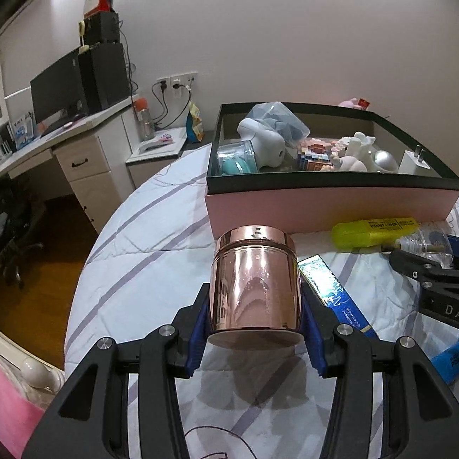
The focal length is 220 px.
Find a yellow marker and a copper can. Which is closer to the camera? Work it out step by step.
Yellow marker: pixel (361, 233), depth ≈ 16.2 cm
Copper can: pixel (255, 298), depth ≈ 8.0 cm
Compare the depths: 8.0 < 16.2
Closer: copper can
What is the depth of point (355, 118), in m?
0.316
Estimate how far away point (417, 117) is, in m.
1.110
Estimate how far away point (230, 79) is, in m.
0.995
